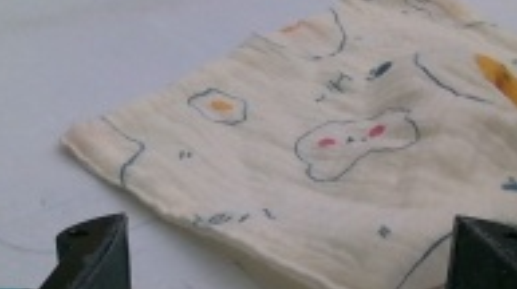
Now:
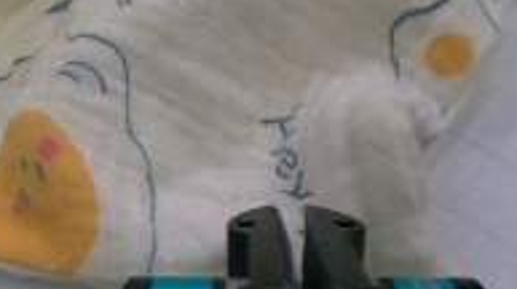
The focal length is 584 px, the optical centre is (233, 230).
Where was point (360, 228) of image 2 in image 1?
on the gripper
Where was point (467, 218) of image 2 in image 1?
out of view
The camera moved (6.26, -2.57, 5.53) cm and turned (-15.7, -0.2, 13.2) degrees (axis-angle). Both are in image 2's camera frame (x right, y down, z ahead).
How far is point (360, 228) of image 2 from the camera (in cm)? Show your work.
Same point in image 1: it moves with the camera, so can't triangulate
Estimated depth ≈ 9.4 cm
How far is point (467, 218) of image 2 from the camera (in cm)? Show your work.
Same point in image 1: out of view, so can't triangulate
Estimated depth ≈ 12.3 cm
